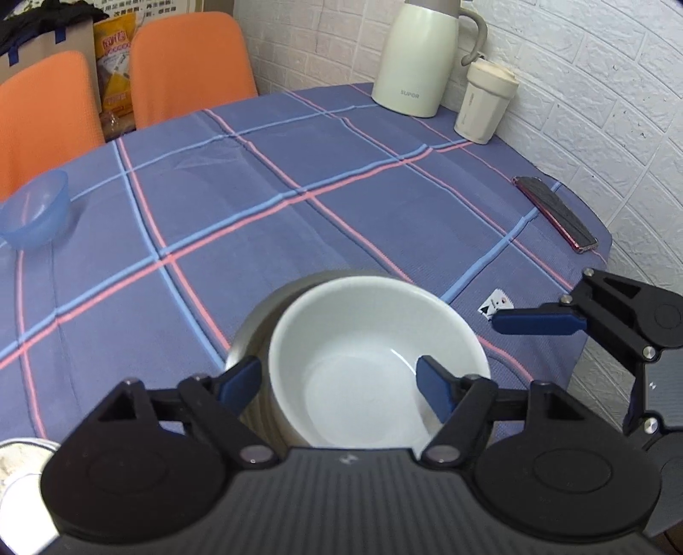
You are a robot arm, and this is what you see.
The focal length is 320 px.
Need to know how much deeper the cream thermos at pixel column 421, row 56 is than the point at column 339, row 318. A rough figure will do. Tell me briefly.
Around 264 mm deeper.
Give the depth of the phone at pixel column 555, row 214 relative to the camera. A rough figure will do. Tell me briefly.
Maybe 380 mm.
How much farther from the viewer is the point at column 539, row 284 than the point at column 583, row 287? A rough figure will do. Tell me briefly.
Roughly 150 mm farther from the camera.
Please determine how far apart the lidded cup at pixel column 487, row 103 and the phone at pixel column 555, row 214 are. A rough figure will do. Tell me briefly.
~213 mm
What's the distance from my viewpoint to the lidded cup at pixel column 487, row 103? A rough figure will do. Tell me briefly.
It's 426 mm away.
What is the depth value of the point at column 435, row 73? A rough figure will do. Tell me briefly.
Close to 447 mm.
